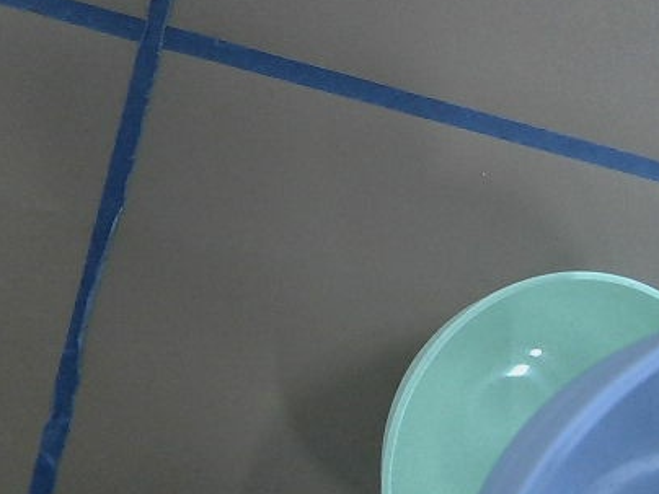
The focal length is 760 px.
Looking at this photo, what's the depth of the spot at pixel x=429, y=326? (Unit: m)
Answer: The camera is 0.336 m from the spot at pixel x=429, y=326.
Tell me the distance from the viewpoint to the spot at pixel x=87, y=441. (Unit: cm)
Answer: Looks like 31.7 cm.
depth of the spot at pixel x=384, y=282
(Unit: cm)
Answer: Estimated at 33.3 cm.
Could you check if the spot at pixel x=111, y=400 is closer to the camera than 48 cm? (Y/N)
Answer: Y.
